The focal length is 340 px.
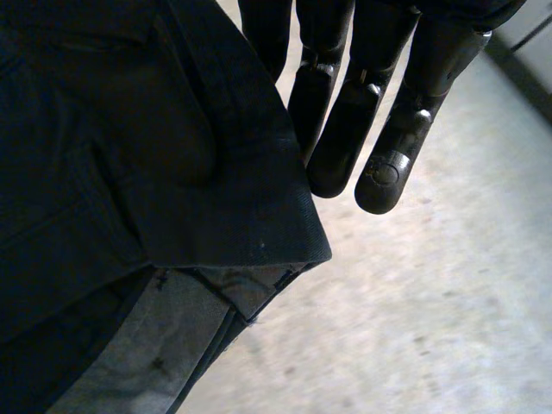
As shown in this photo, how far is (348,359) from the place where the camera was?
560 mm

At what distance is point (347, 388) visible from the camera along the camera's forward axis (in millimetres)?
540

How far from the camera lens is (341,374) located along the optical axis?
546mm

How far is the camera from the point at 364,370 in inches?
22.08

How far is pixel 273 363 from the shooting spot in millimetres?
520

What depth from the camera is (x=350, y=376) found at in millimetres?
549
